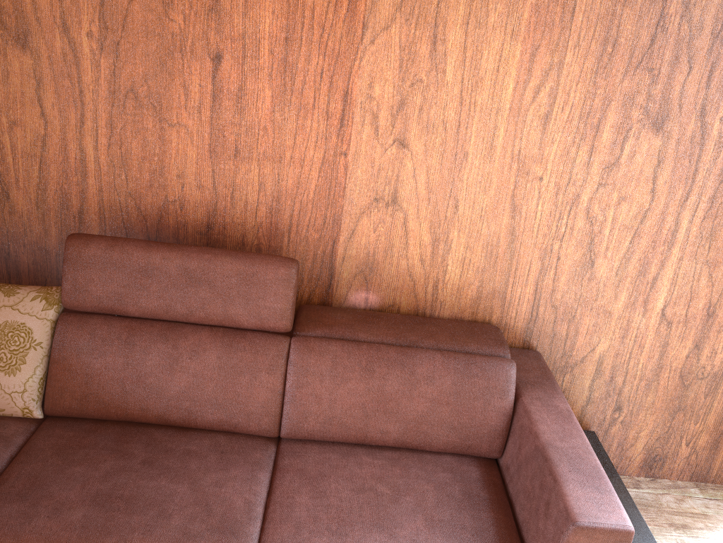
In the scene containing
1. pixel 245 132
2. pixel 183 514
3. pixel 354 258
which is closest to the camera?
pixel 183 514

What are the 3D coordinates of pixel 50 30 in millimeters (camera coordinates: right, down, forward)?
(-856, -650, 1668)

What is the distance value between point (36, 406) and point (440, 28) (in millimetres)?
1467

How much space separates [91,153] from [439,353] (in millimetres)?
1146

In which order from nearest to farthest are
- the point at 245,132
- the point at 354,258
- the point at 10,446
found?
the point at 10,446
the point at 245,132
the point at 354,258

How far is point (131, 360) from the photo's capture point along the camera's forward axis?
5.49 ft

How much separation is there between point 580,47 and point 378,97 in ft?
1.85

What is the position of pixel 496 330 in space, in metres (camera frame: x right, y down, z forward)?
(0.39, 0.17, 1.94)

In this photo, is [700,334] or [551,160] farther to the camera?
[700,334]

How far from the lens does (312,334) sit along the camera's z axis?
1794 millimetres

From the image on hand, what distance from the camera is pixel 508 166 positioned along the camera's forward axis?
183cm

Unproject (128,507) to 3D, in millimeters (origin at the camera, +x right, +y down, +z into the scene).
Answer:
(-548, 522, 1409)

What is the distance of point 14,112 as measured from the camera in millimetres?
1747

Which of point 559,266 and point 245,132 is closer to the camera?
point 245,132

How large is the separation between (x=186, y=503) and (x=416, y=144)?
112 cm

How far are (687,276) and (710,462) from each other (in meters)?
0.75

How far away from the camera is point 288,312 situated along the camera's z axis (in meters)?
1.73

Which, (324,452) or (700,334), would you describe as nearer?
(324,452)

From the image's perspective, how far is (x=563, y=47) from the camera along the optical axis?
5.59 ft

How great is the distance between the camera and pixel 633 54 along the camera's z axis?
171 centimetres

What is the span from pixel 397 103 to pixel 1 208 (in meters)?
1.20

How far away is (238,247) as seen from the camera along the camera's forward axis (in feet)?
6.26

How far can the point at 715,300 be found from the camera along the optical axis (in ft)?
6.56
